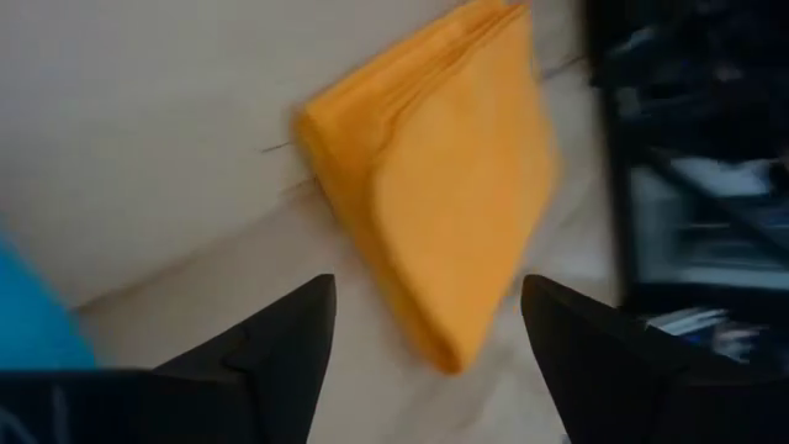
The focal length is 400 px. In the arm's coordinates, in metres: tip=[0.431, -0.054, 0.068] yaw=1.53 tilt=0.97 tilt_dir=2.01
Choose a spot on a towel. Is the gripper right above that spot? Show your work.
Towel: pixel (430, 185)
Where the gripper would land: (286, 281)
Offset right in the image ≈ 0.069 m
Offset up in the image ≈ 0.042 m
Image right, in the arm's axes = (cos(yaw), sin(yaw)) = (cos(1.53), sin(1.53)) = (0.041, 0.999)
Image up, in the arm's axes = (-sin(yaw), cos(yaw)) = (-0.999, 0.041)
Move = offset right * image right + offset up * image up = 0.069 * (0.041, 0.999) + 0.042 * (-0.999, 0.041) = (-0.039, 0.071) m
Goal = tip + move = (0.431, -0.054) + (-0.039, 0.071) = (0.392, 0.017) m
Distance to move = sqrt((-0.039)^2 + 0.071^2) = 0.081 m
Lined up (within 0.02 m)? 0.081 >= 0.02, so no
